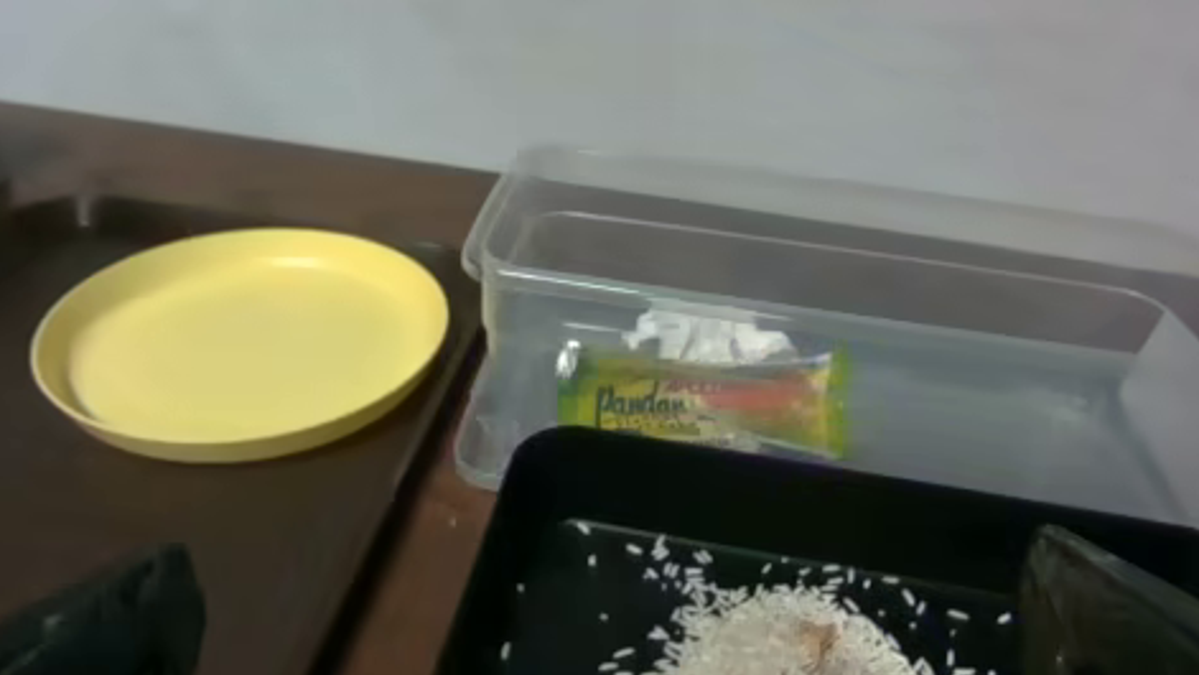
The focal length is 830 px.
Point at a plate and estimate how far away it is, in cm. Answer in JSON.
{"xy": [243, 340], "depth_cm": 40.3}
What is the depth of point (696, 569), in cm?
30.5
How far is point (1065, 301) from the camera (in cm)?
39.0
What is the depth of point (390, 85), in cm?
60.6
